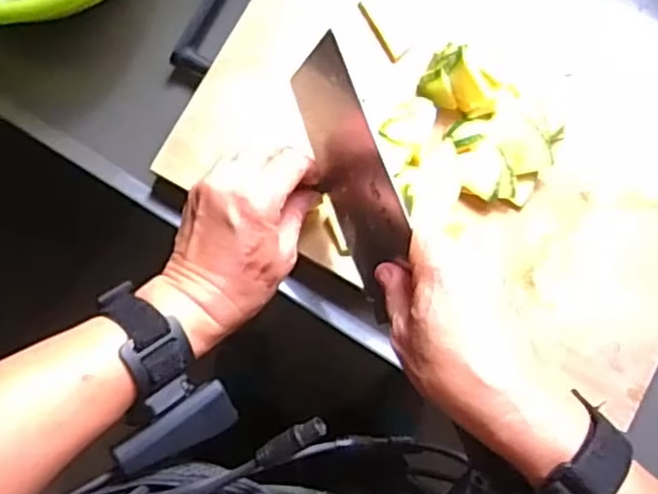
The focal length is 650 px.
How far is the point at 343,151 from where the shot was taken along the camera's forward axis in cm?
40.7

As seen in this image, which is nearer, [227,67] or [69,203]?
[227,67]

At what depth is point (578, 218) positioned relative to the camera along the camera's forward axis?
1.520 feet

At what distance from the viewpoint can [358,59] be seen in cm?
47.3

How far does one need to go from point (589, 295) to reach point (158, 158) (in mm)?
318

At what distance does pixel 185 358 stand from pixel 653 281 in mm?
329

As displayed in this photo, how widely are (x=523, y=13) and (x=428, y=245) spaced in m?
0.19

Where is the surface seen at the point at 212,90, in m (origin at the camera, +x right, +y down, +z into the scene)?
(-0.081, -0.110, 0.462)

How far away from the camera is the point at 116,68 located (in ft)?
1.63

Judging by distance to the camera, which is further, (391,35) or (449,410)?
(391,35)

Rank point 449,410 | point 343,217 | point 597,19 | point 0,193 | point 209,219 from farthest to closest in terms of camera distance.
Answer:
point 0,193 > point 597,19 > point 343,217 > point 209,219 > point 449,410

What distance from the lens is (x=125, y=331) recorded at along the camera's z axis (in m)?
0.35

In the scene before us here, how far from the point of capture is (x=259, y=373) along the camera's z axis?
125.4 centimetres

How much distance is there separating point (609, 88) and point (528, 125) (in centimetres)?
8.0

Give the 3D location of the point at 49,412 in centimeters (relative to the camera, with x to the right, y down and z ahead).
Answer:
(-13.3, 7.9, 31.7)

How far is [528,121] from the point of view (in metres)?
0.45

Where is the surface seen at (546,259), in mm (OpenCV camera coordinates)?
(156, 8, 462)

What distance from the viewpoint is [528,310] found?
1.498 ft

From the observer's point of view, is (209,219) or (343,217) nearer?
(209,219)

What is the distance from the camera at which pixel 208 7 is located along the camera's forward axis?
47.9cm

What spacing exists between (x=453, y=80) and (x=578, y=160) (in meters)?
0.11

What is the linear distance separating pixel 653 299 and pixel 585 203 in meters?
0.08

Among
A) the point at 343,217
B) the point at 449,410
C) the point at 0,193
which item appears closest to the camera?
the point at 449,410
